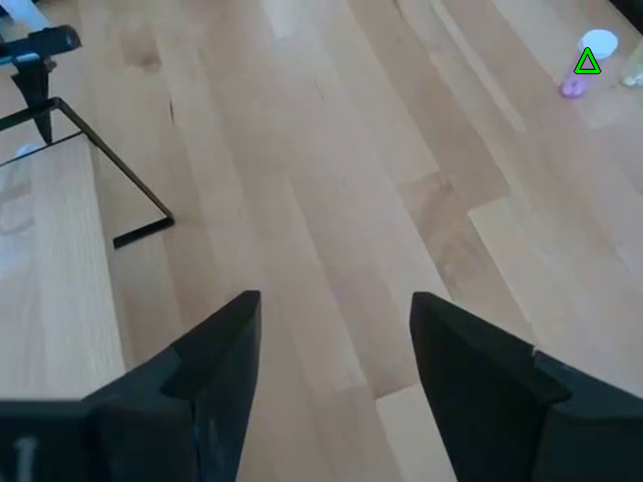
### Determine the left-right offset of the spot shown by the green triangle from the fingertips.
Something like 24.8 centimetres to the right.

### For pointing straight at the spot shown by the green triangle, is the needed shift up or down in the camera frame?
I'd say up.

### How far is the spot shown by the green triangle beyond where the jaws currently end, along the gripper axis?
The spot shown by the green triangle: 31.0 centimetres.

